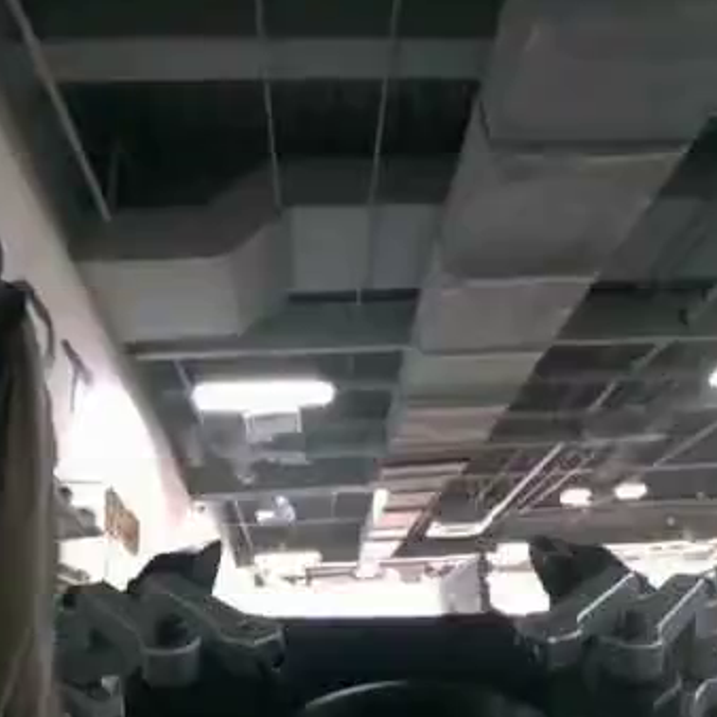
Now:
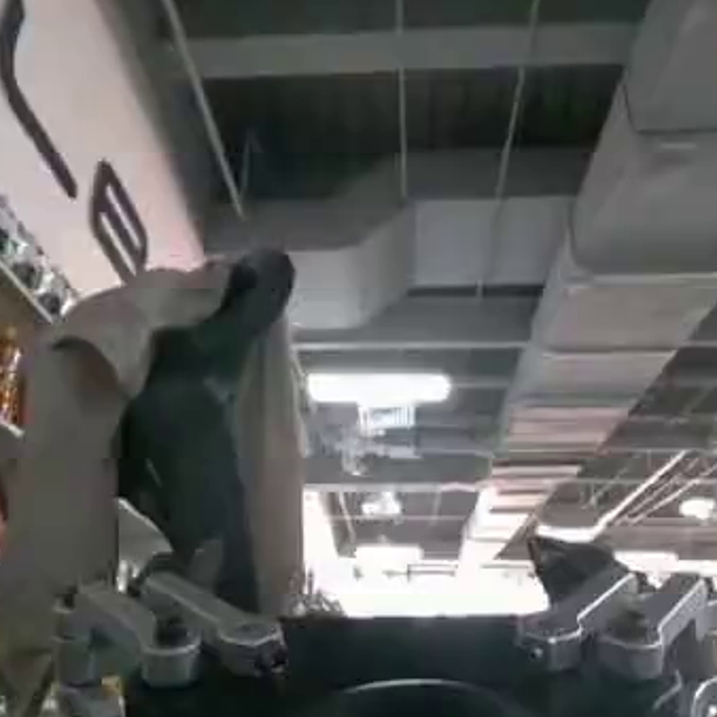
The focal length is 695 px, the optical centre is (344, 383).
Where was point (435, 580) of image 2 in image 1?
[335, 582]
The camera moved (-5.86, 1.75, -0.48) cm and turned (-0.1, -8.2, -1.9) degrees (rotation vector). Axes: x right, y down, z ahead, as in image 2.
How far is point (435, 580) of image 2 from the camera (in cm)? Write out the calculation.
Match in image 1: (335, 582)
Lens distortion: small
Corrected for the turn = (335, 582) rotated by (0.1, 8.2, 1.9) degrees = (428, 583)
Shift in x = 428 - 435 = -7 px, too small to triangulate
Estimated depth ≈ 334.1 cm
